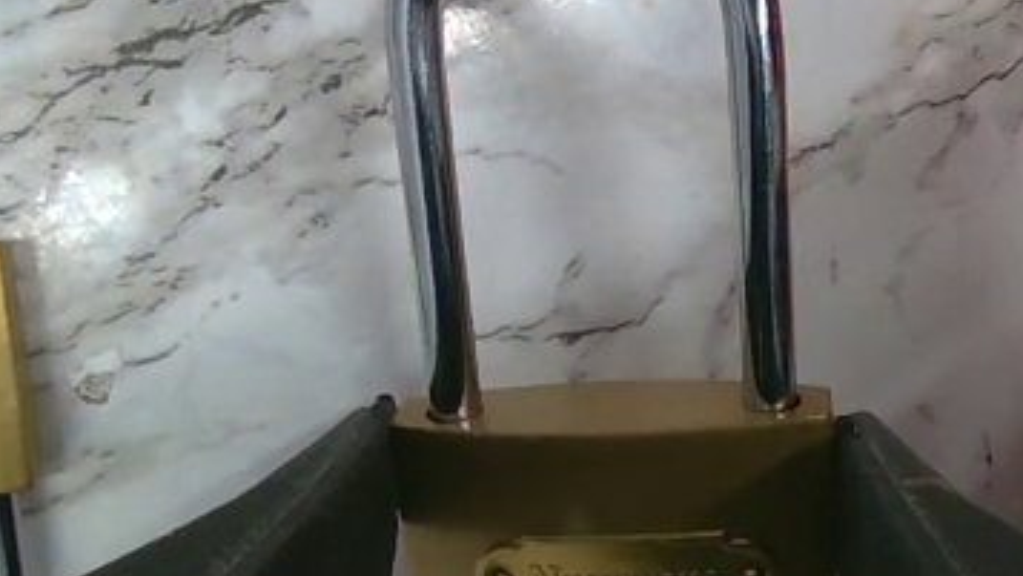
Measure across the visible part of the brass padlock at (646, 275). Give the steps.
Physical size ≈ 4.6 cm
Endpoints: (420, 279), (789, 274)
Size in pixels = √((789 - 420)² + (279 - 274)²) = 369 px
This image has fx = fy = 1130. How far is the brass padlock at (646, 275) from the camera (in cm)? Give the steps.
Distance from the camera = focal length · physical size / size in pixels = 1130 · 4.6 / 369 = 14.1 cm
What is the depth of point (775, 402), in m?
0.139
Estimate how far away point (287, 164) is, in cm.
15.3
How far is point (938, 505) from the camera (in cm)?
10.8
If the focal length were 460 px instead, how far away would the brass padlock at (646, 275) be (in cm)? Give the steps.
Distance from the camera = focal length · physical size / size in pixels = 460 · 4.6 / 369 = 5.7 cm
